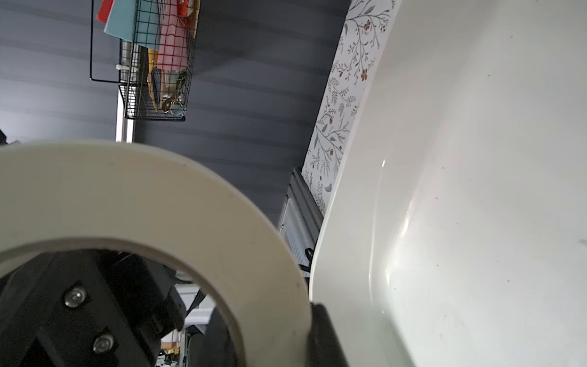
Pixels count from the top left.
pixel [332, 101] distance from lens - 59.3 centimeters
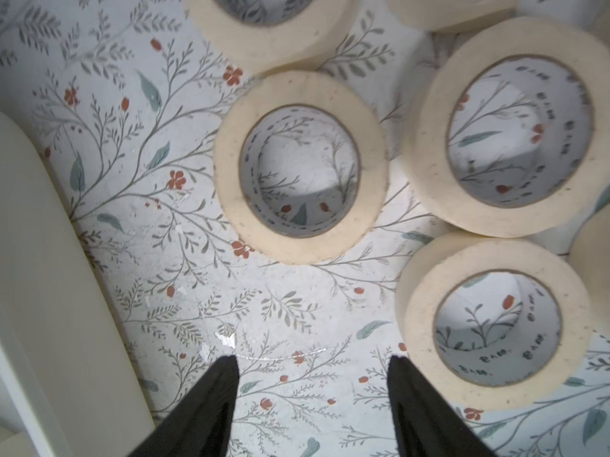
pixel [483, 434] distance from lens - 22.3 centimeters
